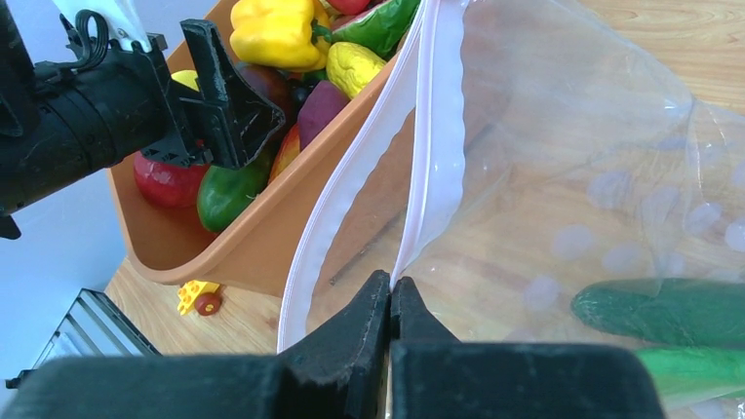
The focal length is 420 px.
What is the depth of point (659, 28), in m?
0.388
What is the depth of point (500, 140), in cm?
39.4
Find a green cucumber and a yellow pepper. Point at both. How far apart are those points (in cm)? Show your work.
Green cucumber: at (701, 312), depth ≈ 27.8 cm
Yellow pepper: at (280, 38), depth ≈ 35.7 cm
Difference in the image plane ≈ 37.7 cm
Depth difference = 35.7 − 27.8 = 7.9 cm
Straight-line distance = √(difference in the image plane² + depth difference²) = √(37.7² + 7.9²) = 38.5 cm
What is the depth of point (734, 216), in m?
0.304
